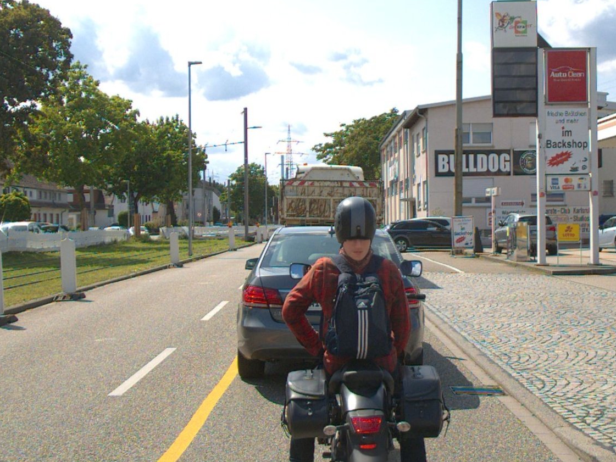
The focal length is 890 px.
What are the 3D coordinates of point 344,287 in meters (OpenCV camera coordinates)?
(0.20, 0.28, 4.68)

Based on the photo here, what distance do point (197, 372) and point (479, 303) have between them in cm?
809

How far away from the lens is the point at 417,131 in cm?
5461

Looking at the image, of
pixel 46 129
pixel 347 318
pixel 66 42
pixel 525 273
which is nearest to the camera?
pixel 347 318

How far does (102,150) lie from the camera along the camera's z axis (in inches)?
2337

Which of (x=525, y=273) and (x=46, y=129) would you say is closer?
(x=525, y=273)

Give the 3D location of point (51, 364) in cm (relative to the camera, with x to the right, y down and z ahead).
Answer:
(-287, 142, 1011)

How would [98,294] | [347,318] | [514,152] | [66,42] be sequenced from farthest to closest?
[514,152] → [66,42] → [98,294] → [347,318]

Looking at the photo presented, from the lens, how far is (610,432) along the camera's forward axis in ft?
20.5

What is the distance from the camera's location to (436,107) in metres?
49.4

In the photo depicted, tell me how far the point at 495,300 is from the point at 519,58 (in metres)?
11.2

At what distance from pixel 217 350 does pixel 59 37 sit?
33.9m

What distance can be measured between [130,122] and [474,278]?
40.7 metres

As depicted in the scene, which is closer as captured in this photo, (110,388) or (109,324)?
(110,388)

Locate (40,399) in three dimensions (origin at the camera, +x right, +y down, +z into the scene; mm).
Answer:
(-2369, 1430, 8024)

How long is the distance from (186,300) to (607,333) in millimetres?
8769

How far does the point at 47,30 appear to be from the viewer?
1625 inches

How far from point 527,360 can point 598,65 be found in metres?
17.8

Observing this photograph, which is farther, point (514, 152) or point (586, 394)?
point (514, 152)

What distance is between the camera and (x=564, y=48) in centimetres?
2525

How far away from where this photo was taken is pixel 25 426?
22.7 feet

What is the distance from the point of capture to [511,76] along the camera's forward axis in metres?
25.2

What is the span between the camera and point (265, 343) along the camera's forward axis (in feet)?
25.8
